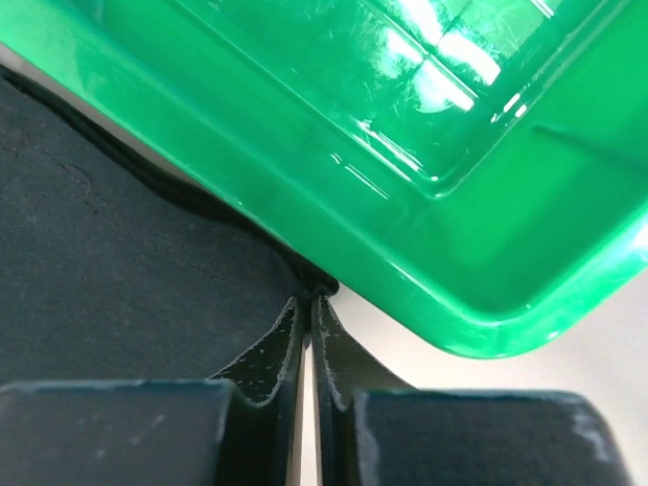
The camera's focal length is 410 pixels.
Figure out the depth difference between pixel (146,256) and the closer pixel (461,246)
Answer:
about 1.7 inches
Which would the camera see as farther away: pixel (147,119) or pixel (631,421)?
Answer:
pixel (631,421)
Of pixel (134,207) and pixel (368,251), which sits deeper in the scene?
Answer:
pixel (134,207)
